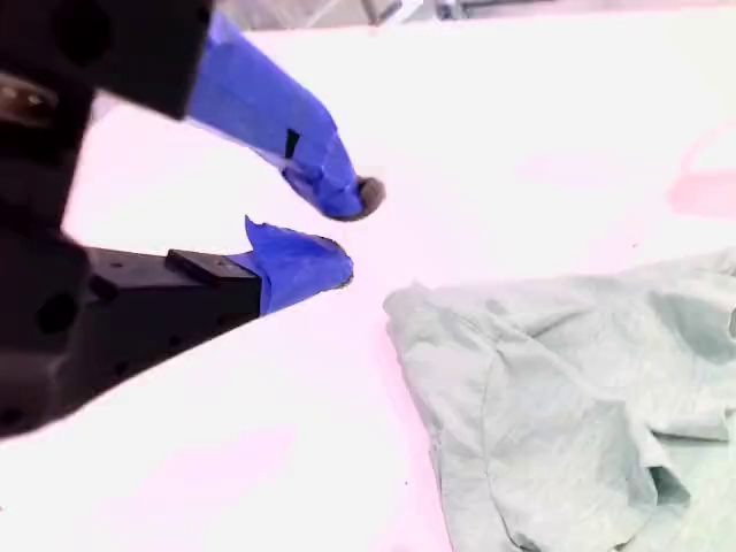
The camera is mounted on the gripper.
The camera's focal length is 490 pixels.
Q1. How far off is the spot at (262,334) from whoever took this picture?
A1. Approx. 33.5 cm.

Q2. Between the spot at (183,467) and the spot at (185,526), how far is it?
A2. Approx. 3.6 cm.

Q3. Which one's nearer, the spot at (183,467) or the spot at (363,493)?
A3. The spot at (363,493).

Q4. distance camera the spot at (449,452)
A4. Approx. 21.9 cm.

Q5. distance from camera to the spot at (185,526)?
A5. Approx. 27.4 cm.

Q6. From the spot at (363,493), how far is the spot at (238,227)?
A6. Approx. 27.6 cm.

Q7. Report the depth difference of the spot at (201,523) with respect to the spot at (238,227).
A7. Approx. -16.0 cm.

